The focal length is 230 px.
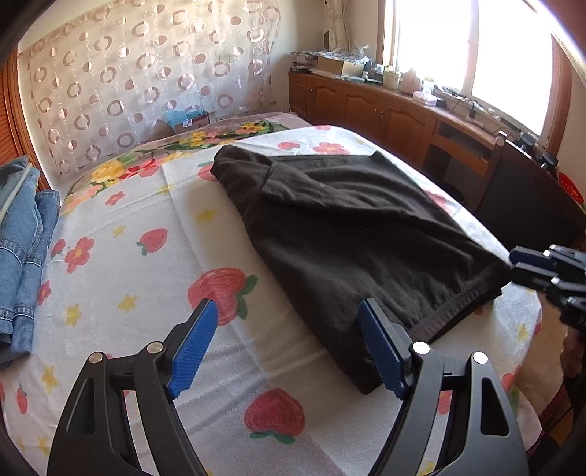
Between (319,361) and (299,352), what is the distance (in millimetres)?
14

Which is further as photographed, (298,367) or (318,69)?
(318,69)

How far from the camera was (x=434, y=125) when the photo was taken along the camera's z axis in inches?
34.86

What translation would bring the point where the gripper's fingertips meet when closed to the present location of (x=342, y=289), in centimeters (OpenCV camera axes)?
(3.6, -0.7, 1.4)

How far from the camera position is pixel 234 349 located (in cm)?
13.2

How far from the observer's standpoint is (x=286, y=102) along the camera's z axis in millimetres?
1863

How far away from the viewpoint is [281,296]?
0.159 metres

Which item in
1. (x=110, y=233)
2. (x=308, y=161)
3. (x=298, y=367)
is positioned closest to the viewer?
(x=298, y=367)

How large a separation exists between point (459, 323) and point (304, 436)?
0.143 meters

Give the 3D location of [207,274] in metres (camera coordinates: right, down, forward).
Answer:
(-0.063, 0.022, 0.170)

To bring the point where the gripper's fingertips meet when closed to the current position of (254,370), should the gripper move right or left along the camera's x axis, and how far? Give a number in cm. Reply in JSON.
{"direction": "left", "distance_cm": 2.0}

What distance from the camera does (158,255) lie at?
18.0 cm

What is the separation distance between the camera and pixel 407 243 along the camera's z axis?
173mm

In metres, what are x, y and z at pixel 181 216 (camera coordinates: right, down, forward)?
(-0.111, -0.032, 0.216)

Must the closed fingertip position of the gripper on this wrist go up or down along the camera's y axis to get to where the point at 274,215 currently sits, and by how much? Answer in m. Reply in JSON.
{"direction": "up", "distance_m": 0.060}

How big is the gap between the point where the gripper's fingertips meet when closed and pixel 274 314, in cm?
2.4

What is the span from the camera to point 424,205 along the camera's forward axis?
0.226 meters

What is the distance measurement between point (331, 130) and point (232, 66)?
5.681ft

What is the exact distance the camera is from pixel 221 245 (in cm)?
19.0

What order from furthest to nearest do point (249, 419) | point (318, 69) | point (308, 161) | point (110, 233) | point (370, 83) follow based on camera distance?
point (318, 69)
point (370, 83)
point (308, 161)
point (110, 233)
point (249, 419)

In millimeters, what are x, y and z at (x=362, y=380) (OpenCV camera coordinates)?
(43, 77, 109)

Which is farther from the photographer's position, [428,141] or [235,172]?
[428,141]

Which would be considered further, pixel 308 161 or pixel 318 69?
pixel 318 69

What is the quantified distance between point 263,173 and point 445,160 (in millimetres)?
1500

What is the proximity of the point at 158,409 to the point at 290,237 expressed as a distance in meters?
0.146

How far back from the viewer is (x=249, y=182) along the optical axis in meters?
0.208

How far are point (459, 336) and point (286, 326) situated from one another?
0.136m
